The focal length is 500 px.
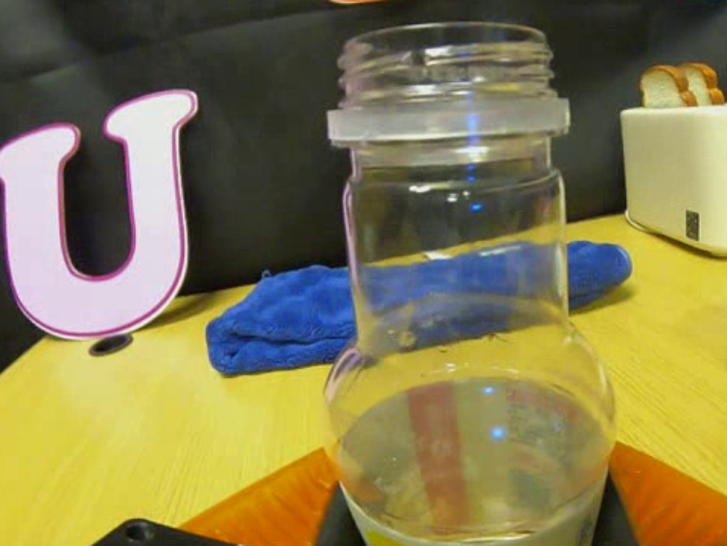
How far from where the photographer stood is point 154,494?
0.800 feet

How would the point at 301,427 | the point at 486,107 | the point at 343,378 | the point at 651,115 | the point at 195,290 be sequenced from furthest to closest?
the point at 195,290 → the point at 651,115 → the point at 301,427 → the point at 343,378 → the point at 486,107

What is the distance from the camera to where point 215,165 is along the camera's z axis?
56.8 centimetres

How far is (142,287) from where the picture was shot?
54.0 centimetres

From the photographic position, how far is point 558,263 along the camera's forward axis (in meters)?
0.086

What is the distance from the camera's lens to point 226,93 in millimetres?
535

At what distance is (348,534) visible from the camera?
0.103 m

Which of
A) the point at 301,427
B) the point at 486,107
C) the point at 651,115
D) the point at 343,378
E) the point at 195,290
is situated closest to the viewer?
the point at 486,107

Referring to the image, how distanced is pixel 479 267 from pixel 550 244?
1.5cm

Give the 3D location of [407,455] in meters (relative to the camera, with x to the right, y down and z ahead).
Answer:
(0.007, 0.040, 0.088)

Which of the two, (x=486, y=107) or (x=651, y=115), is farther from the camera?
(x=651, y=115)

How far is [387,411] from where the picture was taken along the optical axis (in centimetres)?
9.0

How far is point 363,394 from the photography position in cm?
9.4

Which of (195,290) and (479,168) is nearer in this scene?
(479,168)

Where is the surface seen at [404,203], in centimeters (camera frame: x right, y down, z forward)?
(0.7, -1.3, 8.0)

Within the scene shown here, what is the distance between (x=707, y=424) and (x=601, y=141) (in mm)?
496

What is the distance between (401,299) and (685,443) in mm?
198

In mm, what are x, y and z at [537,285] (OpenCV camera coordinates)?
(31, 3, 84)

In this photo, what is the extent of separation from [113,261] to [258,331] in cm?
30.6

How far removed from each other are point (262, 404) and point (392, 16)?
487 millimetres

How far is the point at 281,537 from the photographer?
0.306ft

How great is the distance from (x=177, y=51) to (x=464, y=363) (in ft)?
1.899

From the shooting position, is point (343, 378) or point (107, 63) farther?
point (107, 63)
